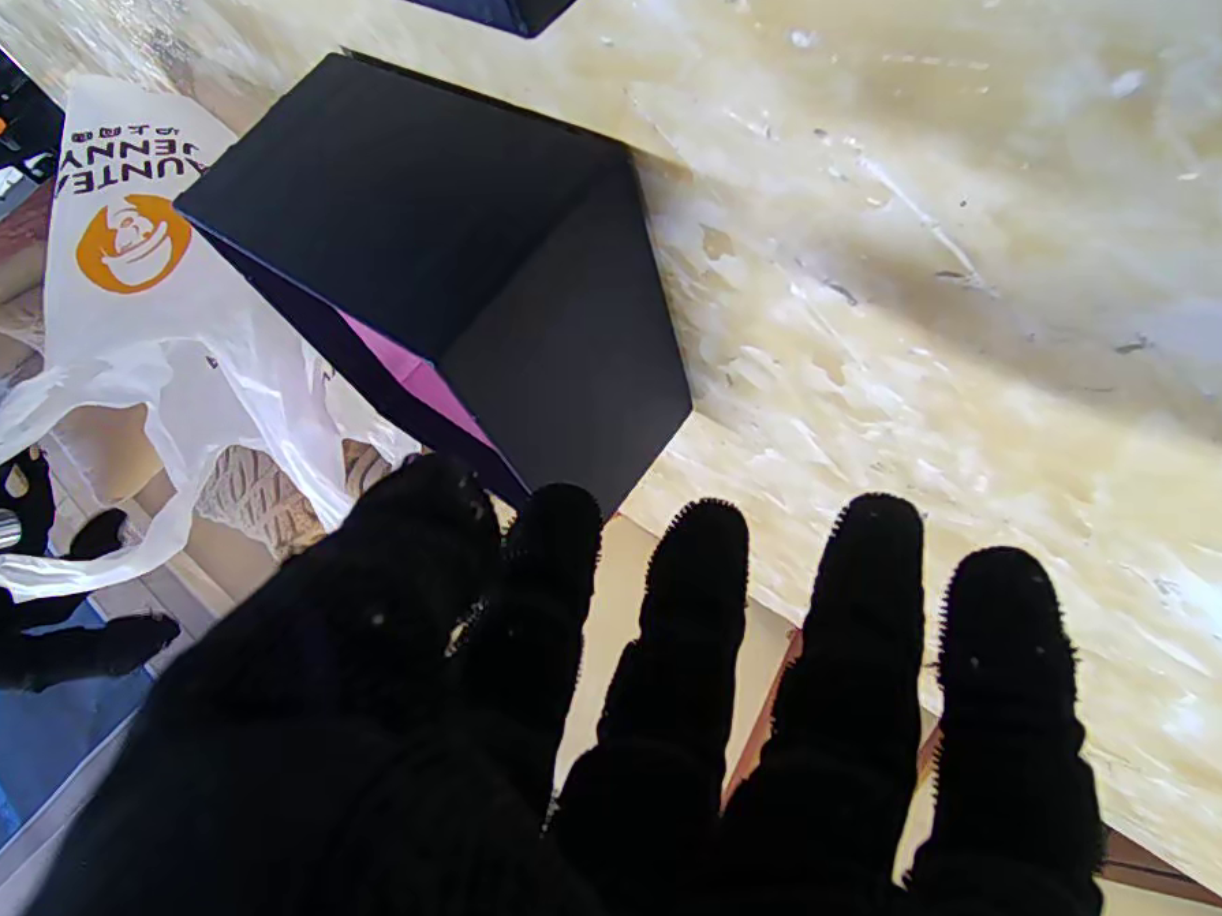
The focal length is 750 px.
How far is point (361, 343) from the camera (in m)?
0.315
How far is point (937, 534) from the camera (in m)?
0.249
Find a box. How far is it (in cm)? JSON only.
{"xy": [481, 273], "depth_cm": 18.4}
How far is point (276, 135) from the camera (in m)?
0.236
